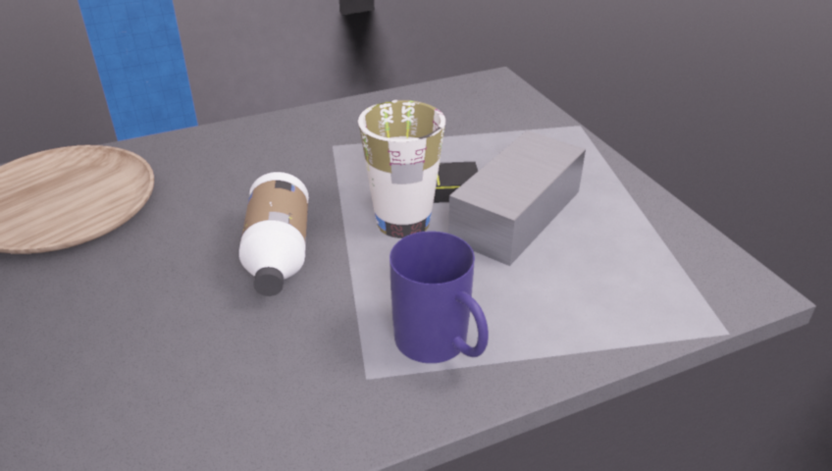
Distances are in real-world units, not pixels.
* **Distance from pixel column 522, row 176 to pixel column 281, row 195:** 0.282 meters
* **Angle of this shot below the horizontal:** 37 deg
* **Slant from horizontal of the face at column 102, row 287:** 0 deg
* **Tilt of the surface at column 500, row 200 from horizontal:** 0 deg
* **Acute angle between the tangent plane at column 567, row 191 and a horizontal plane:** 90 deg
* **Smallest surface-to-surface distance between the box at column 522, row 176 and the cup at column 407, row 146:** 0.026 meters
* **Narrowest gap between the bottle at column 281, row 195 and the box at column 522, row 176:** 0.165 meters
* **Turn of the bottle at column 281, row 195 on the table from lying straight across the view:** 85 deg
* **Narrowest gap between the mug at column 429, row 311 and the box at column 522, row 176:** 0.104 meters
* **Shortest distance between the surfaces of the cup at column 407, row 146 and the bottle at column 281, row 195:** 0.076 meters
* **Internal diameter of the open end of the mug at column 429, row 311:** 0.077 meters
